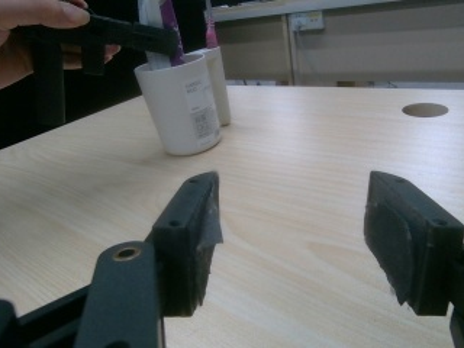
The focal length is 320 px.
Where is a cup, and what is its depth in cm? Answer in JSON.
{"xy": [176, 87], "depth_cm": 31.3}
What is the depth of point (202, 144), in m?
0.35
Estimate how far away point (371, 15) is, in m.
1.43
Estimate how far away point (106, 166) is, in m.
0.37
